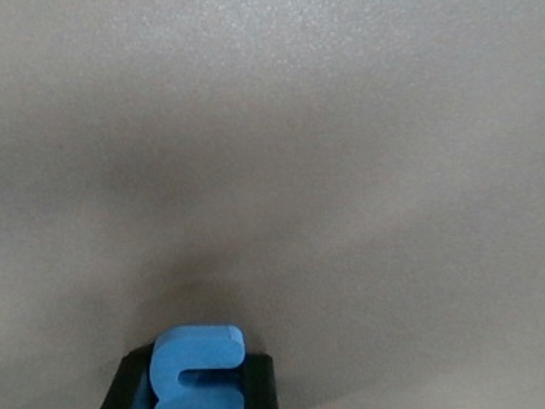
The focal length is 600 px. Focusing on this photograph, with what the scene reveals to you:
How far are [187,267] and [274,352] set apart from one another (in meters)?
0.032

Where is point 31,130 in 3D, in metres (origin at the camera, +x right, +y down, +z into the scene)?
(-0.058, -0.018, 0.140)

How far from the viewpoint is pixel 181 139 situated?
0.472ft

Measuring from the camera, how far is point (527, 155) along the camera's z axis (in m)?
0.153

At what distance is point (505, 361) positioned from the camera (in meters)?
0.165

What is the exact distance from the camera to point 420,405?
6.53 inches

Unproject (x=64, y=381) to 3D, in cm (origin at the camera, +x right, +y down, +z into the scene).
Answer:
(-5.4, 4.6, 15.5)

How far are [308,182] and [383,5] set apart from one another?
4.6cm

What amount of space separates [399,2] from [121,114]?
72 mm

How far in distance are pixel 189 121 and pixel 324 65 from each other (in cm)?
3.5

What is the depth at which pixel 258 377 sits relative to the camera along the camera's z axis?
0.146 m

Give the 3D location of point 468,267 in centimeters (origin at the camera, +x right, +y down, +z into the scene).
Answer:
(5.0, 1.6, 15.8)

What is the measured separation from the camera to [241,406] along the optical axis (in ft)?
0.490

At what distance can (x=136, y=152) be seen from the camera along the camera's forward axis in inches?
5.65

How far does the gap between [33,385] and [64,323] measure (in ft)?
0.063

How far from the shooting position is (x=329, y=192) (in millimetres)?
150

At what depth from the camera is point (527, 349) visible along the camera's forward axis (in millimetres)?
165

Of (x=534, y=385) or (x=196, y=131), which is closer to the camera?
(x=196, y=131)

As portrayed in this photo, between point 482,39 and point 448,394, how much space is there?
93mm

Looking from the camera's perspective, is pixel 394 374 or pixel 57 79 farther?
pixel 394 374

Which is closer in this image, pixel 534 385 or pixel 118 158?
pixel 118 158
